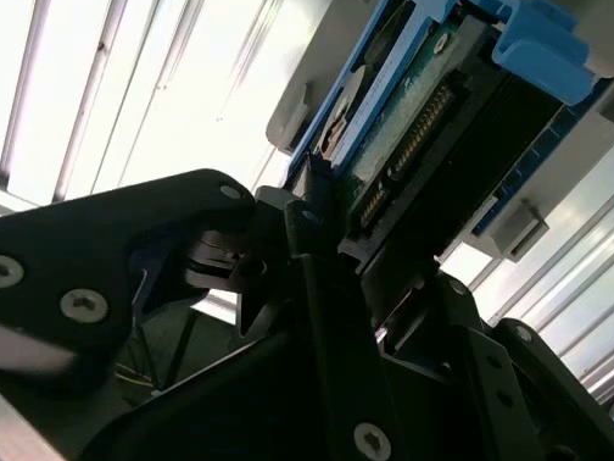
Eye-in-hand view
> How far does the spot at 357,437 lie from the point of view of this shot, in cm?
I'd estimate 6.4 cm.
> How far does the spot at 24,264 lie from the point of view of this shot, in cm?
I'd estimate 7.1 cm.
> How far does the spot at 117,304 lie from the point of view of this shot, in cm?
I'd estimate 7.2 cm.
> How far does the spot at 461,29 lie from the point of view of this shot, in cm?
I'd estimate 10.9 cm.
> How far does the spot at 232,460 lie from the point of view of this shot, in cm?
I'd estimate 6.2 cm.
